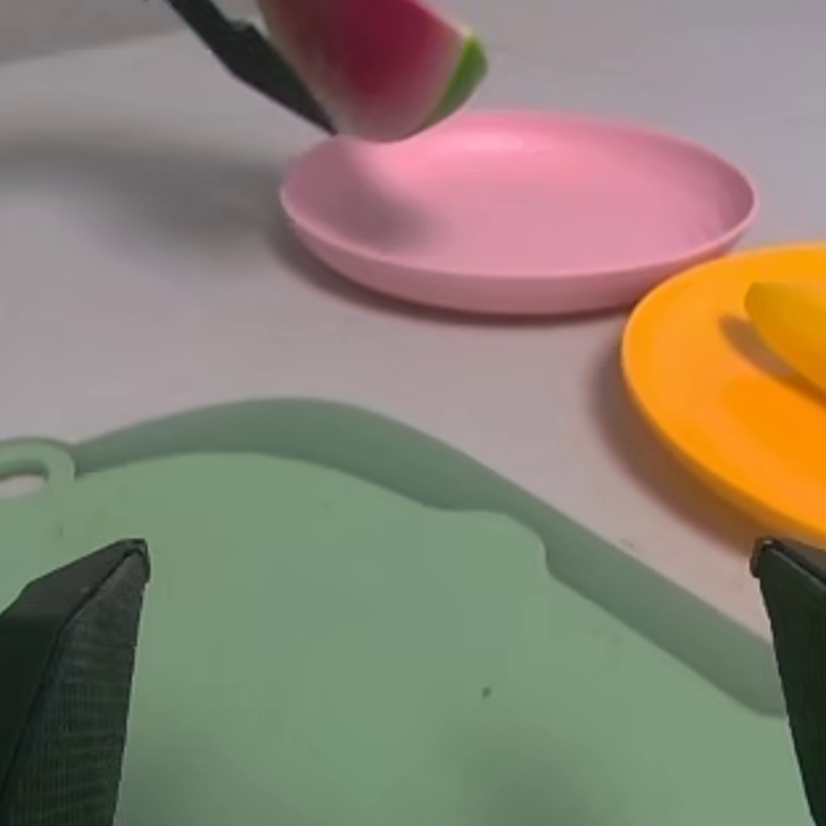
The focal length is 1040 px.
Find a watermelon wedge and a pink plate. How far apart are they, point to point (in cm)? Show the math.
Watermelon wedge: at (389, 67), depth ~ 34.6 cm
Pink plate: at (513, 212), depth ~ 44.6 cm
Difference in the image plane ~ 5.9 cm
Depth difference = 44.6 - 34.6 = 10.0 cm
Distance = sqrt(difference in the image plane**2 + depth difference**2) = sqrt(5.9**2 + 10.0**2) = 11.6 cm
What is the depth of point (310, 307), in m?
0.387
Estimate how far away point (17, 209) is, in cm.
47.1
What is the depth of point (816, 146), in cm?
51.6
